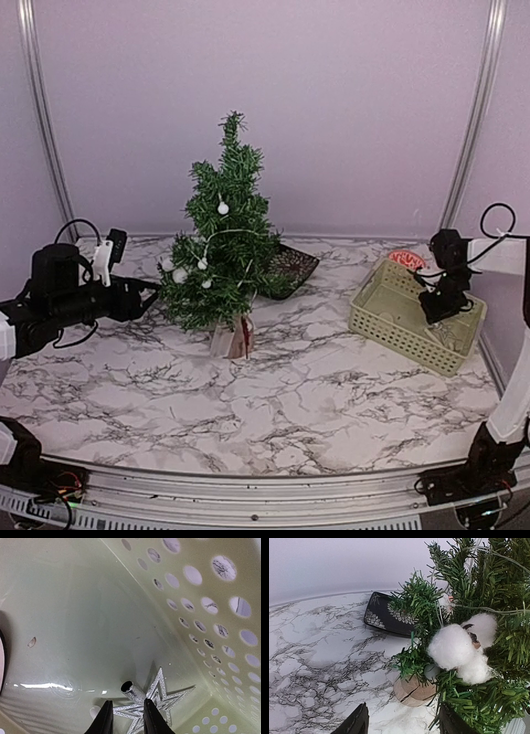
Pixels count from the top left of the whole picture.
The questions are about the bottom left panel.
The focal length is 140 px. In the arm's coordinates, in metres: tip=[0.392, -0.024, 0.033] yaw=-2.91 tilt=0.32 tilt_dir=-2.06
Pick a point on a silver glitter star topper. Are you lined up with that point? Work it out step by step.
Silver glitter star topper: at (163, 701)
Spot straight below the gripper: (125, 697)
Gap right in the image ≈ 0.038 m
Gap up in the image ≈ -0.017 m
Image right, in the arm's axes = (cos(yaw), sin(yaw)) = (cos(-2.91), sin(-2.91)) = (-0.973, -0.230)
Image up, in the arm's axes = (-sin(yaw), cos(yaw)) = (0.230, -0.973)
Move = gap right × image right + gap up × image up = 0.038 × (-0.973, -0.230) + (-0.017) × (0.230, -0.973) = (-0.041, 0.008) m
New position = tip + move = (0.392, -0.024) + (-0.041, 0.008) = (0.351, -0.016) m
Length of the move = √((-0.041)² + 0.008²) = 0.042 m
Lined up (within 0.02 m)? 0.042 ≥ 0.02, so no
